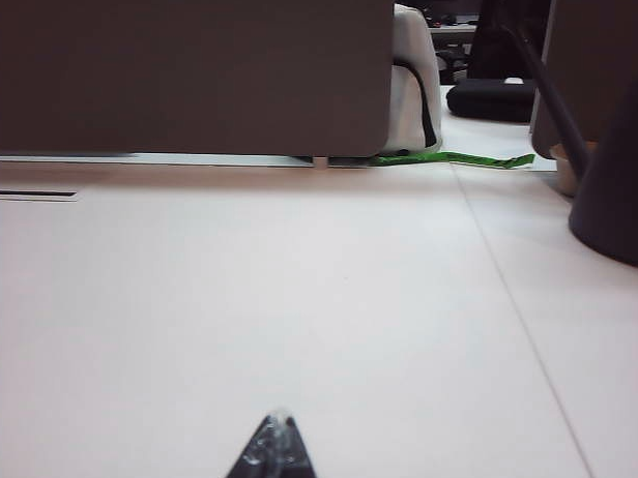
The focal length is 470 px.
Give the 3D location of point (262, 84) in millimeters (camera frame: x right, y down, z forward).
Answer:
(-79, -217, 660)

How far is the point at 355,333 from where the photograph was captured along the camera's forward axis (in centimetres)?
36.9

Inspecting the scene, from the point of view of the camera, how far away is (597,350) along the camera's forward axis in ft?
1.136

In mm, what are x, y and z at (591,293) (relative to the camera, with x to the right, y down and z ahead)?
(238, 47, 412)

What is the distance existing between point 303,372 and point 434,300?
138 millimetres

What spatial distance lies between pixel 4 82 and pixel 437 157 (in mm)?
654

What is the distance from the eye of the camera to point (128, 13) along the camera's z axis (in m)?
0.629

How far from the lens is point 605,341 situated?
0.354 m

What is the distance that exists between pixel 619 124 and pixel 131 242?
510 mm

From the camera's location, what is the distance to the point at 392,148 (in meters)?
0.737

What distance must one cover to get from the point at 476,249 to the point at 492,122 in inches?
22.20

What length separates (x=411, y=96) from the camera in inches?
28.08

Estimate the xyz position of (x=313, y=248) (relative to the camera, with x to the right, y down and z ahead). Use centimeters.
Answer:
(-0.6, 1.0, 49.3)

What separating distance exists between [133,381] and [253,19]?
1.595ft

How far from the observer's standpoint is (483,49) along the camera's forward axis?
9.650 ft

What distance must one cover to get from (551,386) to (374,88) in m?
0.461

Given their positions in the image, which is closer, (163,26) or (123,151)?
(163,26)

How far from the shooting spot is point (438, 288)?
0.423m

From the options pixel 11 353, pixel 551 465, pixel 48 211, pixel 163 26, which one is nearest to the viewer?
pixel 551 465

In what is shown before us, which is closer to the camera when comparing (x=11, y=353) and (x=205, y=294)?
(x=11, y=353)

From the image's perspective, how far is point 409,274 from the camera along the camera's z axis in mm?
444

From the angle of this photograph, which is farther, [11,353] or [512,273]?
[512,273]

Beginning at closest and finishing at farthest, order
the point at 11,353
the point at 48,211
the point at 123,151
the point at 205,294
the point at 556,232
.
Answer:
the point at 11,353 → the point at 205,294 → the point at 556,232 → the point at 48,211 → the point at 123,151
